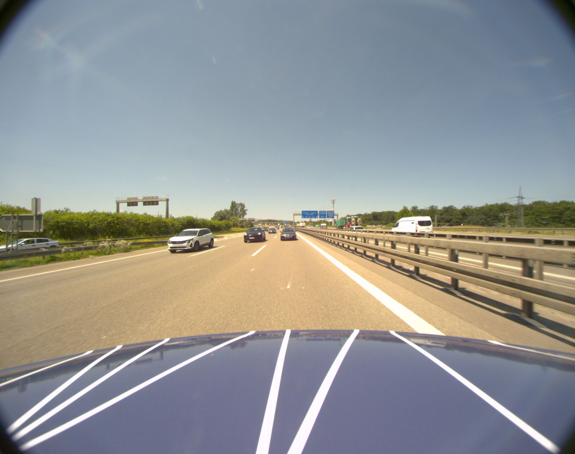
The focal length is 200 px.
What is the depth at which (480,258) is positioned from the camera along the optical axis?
11.6ft

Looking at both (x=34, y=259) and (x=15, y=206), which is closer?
(x=34, y=259)

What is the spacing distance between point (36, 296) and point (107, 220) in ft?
110

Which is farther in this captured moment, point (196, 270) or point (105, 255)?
point (105, 255)

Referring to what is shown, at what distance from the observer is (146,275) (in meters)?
7.56

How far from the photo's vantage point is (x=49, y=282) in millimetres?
6969

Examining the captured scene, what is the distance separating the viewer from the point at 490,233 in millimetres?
26503

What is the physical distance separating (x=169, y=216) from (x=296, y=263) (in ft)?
183

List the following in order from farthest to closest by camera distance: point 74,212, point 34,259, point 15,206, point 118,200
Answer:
point 118,200 → point 74,212 → point 15,206 → point 34,259

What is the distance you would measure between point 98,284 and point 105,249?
31.5 feet

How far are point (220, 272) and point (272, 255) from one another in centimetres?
449

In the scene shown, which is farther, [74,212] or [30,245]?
[74,212]

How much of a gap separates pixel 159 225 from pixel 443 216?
46.6 meters

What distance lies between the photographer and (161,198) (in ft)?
177

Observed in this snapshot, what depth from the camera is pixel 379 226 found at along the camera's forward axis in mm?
59849

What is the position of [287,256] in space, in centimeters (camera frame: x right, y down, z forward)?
(-7, 151, 1121)

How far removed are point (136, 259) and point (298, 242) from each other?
13313mm

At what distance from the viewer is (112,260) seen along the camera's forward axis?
11974 mm

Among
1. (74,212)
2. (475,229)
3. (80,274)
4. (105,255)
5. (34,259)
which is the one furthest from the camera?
(74,212)

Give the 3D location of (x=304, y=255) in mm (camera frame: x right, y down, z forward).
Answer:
(886, 1500, 11501)

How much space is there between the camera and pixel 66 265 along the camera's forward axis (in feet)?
34.6

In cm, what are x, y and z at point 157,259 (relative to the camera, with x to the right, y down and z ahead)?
(-754, 175, 1161)

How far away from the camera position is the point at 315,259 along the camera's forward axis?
10.1 metres
